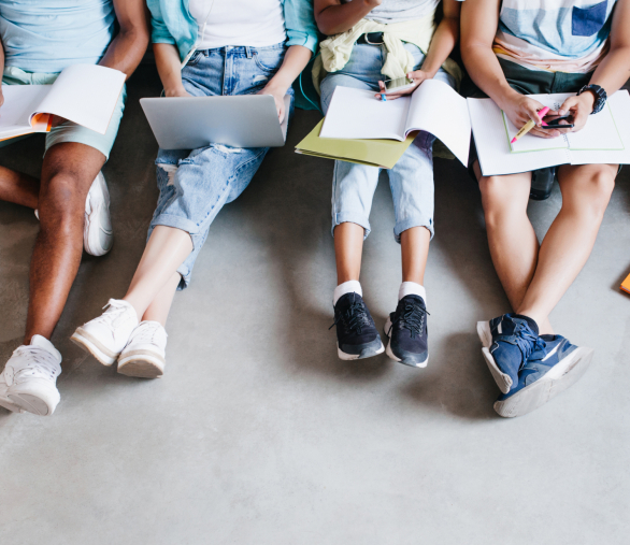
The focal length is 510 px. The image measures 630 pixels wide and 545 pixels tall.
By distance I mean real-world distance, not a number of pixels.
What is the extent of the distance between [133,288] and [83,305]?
0.97 feet

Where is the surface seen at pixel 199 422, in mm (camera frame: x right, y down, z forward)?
(-303, 394, 1308)

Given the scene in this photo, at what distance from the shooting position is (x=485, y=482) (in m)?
1.22

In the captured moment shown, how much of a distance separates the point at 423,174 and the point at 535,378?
0.66 metres

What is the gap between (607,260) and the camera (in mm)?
1609

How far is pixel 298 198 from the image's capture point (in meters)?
1.81

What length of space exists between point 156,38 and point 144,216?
606 mm

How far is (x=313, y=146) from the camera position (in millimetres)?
1443

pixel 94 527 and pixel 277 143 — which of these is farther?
pixel 277 143

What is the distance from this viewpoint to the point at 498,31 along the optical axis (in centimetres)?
169

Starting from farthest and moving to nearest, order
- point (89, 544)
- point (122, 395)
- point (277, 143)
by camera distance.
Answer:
point (277, 143) > point (122, 395) > point (89, 544)

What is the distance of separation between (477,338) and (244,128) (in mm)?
925

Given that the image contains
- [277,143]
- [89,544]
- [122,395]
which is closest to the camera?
[89,544]

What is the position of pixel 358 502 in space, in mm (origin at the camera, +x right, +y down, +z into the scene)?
(102, 545, 1191)

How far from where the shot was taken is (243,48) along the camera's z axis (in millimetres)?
1704

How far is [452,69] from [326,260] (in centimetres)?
78

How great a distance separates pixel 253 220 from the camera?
175 centimetres

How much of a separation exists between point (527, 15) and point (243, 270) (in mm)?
1180

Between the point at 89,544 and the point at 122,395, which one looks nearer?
the point at 89,544

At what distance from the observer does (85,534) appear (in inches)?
45.3

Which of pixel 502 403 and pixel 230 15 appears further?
pixel 230 15

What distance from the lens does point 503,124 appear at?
1.56 metres

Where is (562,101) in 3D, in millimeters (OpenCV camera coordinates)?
(729, -503, 1529)
